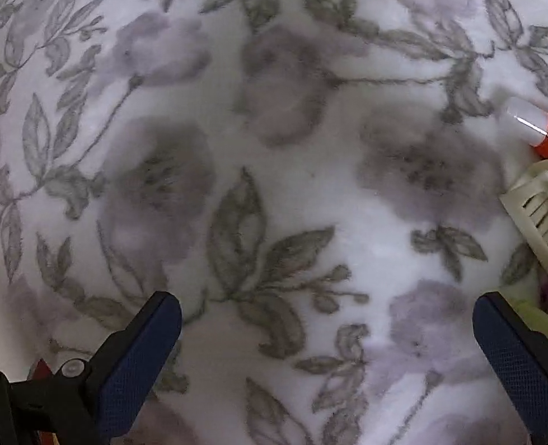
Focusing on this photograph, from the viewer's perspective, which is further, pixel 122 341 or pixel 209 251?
pixel 209 251

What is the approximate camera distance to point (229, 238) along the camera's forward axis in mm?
147

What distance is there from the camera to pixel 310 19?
0.505 ft

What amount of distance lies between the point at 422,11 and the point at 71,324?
25.1 cm

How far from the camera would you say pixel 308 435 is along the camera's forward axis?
134mm

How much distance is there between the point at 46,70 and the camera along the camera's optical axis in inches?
6.82

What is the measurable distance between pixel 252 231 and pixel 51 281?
4.58 inches

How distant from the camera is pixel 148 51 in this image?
16.3cm

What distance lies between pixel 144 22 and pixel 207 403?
0.204 metres

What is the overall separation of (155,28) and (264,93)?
0.082 metres

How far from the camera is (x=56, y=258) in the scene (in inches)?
6.18

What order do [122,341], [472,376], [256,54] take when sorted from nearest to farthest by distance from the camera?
[122,341] → [472,376] → [256,54]

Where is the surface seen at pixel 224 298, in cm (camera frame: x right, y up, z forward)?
(-2.2, -3.3, 14.5)

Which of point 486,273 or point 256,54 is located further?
point 256,54

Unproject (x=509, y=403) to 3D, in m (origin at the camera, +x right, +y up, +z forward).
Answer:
(0.111, -0.094, 0.123)

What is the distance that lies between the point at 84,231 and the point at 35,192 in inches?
1.84

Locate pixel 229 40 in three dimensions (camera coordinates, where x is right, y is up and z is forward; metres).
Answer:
(-0.025, 0.092, 0.158)

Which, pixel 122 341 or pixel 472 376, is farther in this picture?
pixel 472 376

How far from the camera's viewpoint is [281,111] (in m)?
0.151

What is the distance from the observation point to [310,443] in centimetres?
13.3

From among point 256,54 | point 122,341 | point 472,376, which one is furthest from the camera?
point 256,54

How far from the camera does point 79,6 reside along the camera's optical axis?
6.98 inches

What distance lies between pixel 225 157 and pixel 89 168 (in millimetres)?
76
